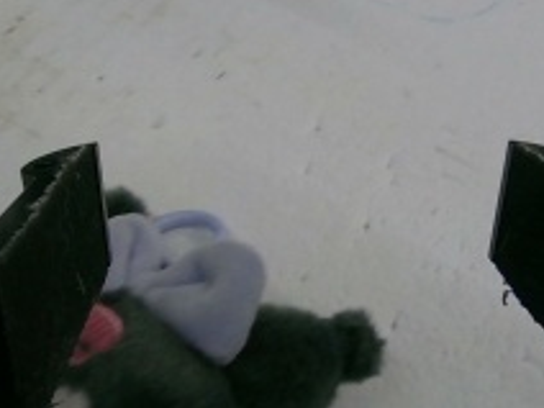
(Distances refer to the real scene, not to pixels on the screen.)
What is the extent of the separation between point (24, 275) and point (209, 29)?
0.168 metres

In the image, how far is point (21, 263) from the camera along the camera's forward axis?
0.246 feet

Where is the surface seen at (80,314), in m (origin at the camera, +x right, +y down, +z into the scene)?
(-0.033, 0.019, 0.095)

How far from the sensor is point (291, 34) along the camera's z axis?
225mm

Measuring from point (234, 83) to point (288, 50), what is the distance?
2.8 centimetres

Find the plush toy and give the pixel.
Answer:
(188, 373)

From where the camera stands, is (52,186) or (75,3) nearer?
(52,186)

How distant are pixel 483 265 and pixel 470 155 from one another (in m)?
0.044

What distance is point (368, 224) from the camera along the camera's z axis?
0.585 feet

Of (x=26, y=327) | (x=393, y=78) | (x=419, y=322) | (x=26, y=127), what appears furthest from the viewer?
(x=393, y=78)

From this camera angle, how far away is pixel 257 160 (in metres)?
0.189

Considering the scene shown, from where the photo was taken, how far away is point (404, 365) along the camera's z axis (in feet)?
0.504

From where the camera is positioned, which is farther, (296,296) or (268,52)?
(268,52)

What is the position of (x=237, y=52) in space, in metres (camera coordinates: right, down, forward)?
(-0.014, -0.059, 0.217)

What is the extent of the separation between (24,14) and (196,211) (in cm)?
11.9

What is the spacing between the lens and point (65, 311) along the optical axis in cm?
8.9

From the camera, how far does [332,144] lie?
195mm

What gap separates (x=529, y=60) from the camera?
227 mm
